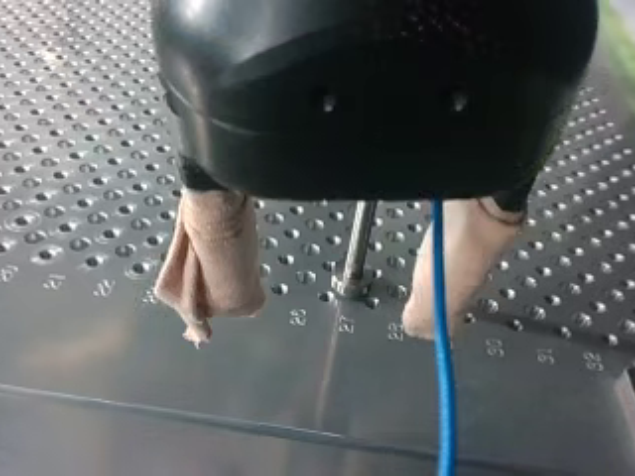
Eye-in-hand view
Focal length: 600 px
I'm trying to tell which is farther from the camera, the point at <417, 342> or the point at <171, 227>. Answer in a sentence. The farther one is the point at <171, 227>.
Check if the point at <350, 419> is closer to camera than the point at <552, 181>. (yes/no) Yes
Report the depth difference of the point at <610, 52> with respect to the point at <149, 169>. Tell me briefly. Estimated 0.240 meters.
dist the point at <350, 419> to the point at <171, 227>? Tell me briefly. Looks like 0.127 meters.
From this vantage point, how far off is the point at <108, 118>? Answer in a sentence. The point at <108, 118> sits about 0.356 meters away.
